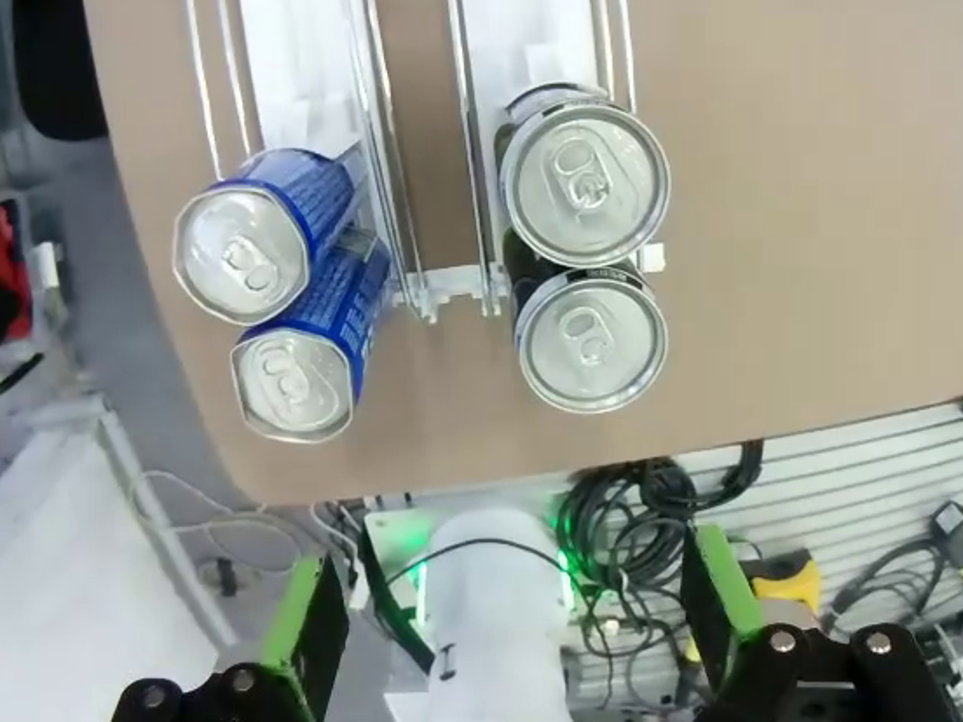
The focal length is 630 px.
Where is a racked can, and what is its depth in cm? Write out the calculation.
Pixel: (585, 182)
Edge pixels: (499, 175), (669, 175)
Span in pixels = 669 - 499 = 170 px
True span ≈ 5.5 cm
Distance from the camera = focal length * true span / span in pixels = 630 * 5.5 / 170 = 20.4 cm
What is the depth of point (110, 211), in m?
1.20
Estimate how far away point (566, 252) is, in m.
0.21
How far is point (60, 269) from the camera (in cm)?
124.5
